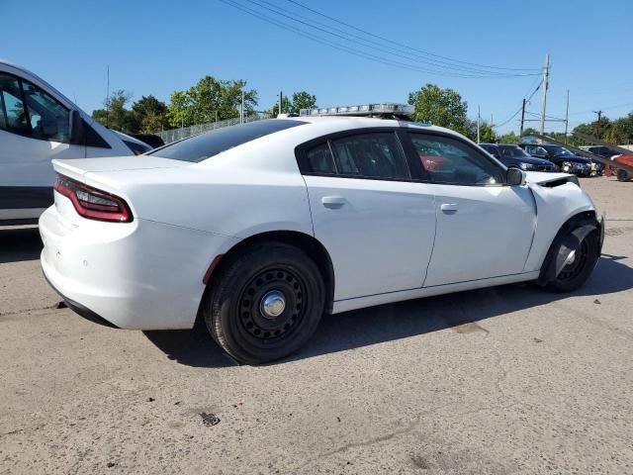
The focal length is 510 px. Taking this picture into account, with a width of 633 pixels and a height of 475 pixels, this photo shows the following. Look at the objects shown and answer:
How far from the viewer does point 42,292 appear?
14.2 ft

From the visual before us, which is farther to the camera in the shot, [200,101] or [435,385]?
[200,101]

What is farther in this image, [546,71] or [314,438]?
[546,71]

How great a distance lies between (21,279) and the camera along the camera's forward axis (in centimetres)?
470

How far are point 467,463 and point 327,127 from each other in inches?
85.8

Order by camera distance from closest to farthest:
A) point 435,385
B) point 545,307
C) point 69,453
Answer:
point 69,453 → point 435,385 → point 545,307

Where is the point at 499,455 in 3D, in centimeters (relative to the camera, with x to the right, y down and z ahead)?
(83, 98, 231)

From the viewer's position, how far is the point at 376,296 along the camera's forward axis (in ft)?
11.5

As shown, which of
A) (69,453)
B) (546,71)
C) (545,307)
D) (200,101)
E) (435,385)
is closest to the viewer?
(69,453)

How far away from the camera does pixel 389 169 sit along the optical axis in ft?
11.8

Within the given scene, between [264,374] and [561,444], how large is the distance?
1.58 meters

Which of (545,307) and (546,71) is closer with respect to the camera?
(545,307)

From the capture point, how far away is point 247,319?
3.01 metres

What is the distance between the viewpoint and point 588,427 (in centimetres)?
256

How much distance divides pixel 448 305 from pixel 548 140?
1998mm

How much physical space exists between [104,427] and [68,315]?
1.68 metres

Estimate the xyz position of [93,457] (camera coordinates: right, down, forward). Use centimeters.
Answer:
(-94, 93, 216)

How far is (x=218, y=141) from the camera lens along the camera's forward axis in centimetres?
347

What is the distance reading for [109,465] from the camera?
2117 mm

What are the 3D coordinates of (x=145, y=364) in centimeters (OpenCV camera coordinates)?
(-102, 76, 304)

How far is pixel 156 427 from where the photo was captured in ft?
7.90

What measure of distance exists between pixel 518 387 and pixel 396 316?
1.27 m

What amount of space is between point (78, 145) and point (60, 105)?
49 centimetres
